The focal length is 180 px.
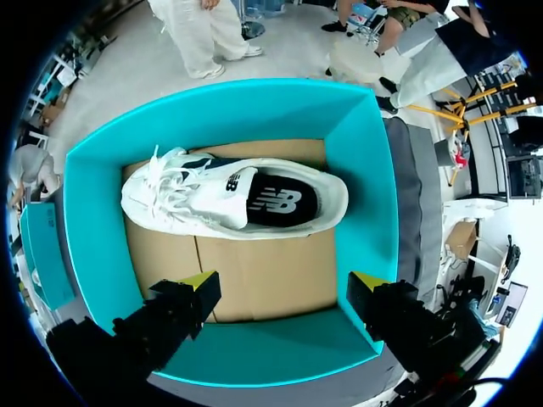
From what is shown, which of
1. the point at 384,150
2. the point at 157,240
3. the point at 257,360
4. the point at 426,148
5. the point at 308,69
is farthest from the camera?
the point at 308,69

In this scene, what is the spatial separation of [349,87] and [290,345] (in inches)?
12.01

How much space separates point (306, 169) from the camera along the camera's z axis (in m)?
0.166

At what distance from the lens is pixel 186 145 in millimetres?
209

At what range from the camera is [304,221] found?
210mm

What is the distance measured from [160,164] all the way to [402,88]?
145.7 centimetres

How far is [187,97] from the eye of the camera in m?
0.109

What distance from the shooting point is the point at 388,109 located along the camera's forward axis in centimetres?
104.9

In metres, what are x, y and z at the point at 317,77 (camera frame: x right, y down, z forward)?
(0.247, -0.986, 1.060)

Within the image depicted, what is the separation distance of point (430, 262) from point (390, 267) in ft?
1.054

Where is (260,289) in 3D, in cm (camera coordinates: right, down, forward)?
(-3.8, 12.4, 25.1)

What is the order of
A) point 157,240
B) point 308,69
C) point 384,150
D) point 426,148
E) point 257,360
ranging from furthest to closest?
point 308,69 > point 426,148 > point 157,240 > point 257,360 > point 384,150

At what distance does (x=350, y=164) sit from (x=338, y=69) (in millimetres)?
909

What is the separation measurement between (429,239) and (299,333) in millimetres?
347

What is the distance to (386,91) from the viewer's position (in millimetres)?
1137

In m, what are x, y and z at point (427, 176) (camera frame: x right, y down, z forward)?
(0.319, -0.072, 0.302)

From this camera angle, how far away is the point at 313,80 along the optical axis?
0.121 metres

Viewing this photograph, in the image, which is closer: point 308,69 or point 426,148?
point 426,148

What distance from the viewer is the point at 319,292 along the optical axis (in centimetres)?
26.4

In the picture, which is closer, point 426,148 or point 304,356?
point 304,356

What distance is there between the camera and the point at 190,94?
0.107 m

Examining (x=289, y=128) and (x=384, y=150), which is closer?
(x=384, y=150)
